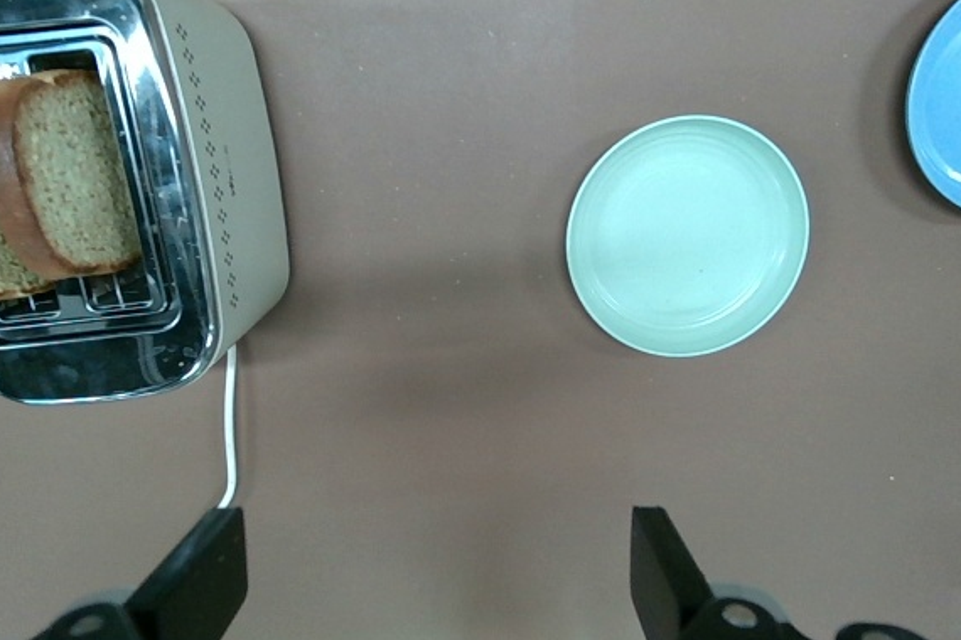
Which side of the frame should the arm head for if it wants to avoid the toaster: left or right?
right

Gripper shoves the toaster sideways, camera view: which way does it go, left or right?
left

